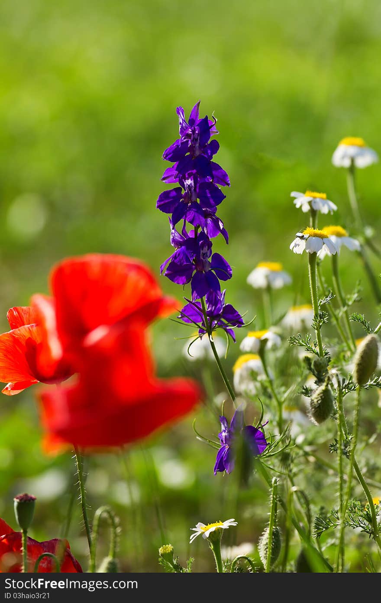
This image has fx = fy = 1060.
<question>the depth at the red poppy flower at (115,395), in inches? Use a full sentence.</question>
<answer>The distance between the lens and the red poppy flower at (115,395) is 17.7 inches.</answer>
